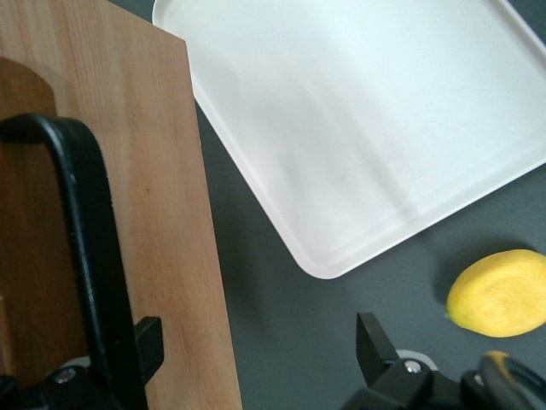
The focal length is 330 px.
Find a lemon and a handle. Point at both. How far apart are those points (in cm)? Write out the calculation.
Lemon: at (500, 293), depth ≈ 24.6 cm
Handle: at (85, 248), depth ≈ 9.6 cm
Offset across the image ≈ 23.1 cm
Depth offset = 24.6 − 9.6 = 15.0 cm
Distance = √(offset across the image² + depth offset²) = √(23.1² + 15.0²) = 27.5 cm
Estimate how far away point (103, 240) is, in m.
0.10
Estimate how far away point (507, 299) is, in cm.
24.5
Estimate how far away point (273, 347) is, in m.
0.39
